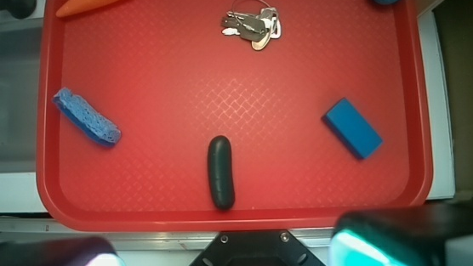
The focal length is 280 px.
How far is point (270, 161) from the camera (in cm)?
29.2
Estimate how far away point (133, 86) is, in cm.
29.6
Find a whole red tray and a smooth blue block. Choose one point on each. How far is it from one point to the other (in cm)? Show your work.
Whole red tray: pixel (228, 217), depth: about 28.0 cm
Smooth blue block: pixel (353, 127), depth: about 28.8 cm
Offset across the image: about 15.8 cm
Depth offset = 28.8 - 28.0 = 0.8 cm
Total distance = sqrt(offset across the image^2 + depth offset^2) = sqrt(15.8^2 + 0.8^2) = 15.8 cm
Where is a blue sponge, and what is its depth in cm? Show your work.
Location: (86, 116)
Edges: (57, 93), (116, 142)
Apparent size = sqrt((116 - 57)^2 + (142 - 93)^2) = 77 px
True size: about 7.4 cm
Depth = focal length * true size / apparent size = 280 * 7.4 / 77 = 26.9 cm
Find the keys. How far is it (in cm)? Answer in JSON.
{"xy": [252, 25], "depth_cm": 30.2}
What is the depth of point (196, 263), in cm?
27.6
